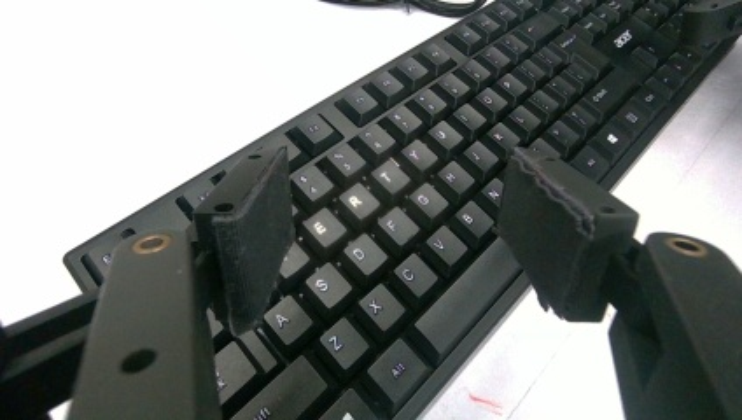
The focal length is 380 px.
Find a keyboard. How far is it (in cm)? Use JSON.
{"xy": [562, 77], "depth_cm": 21.6}
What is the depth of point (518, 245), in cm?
10.1
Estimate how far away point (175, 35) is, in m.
0.22
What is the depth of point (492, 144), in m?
0.18
